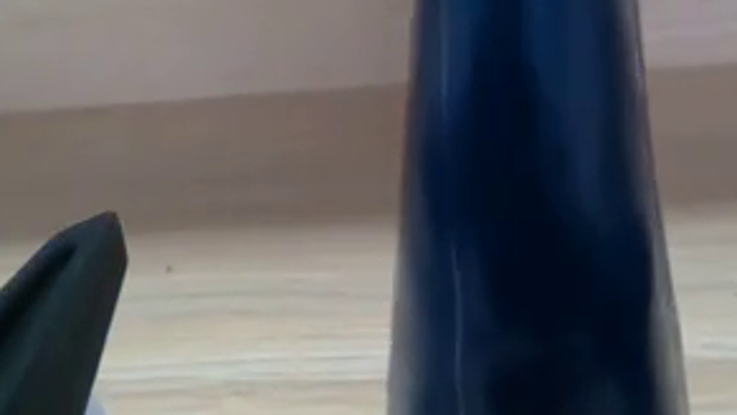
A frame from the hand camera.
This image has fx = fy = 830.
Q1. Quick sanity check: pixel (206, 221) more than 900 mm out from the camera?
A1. No.

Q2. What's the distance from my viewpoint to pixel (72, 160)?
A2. Its depth is about 422 mm.

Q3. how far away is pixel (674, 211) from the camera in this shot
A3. Depth: 325 mm.

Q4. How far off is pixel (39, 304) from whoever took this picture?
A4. Looks like 98 mm.

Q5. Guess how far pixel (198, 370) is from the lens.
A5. Maybe 274 mm.

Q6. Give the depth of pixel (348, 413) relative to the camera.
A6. Somewhere near 248 mm.

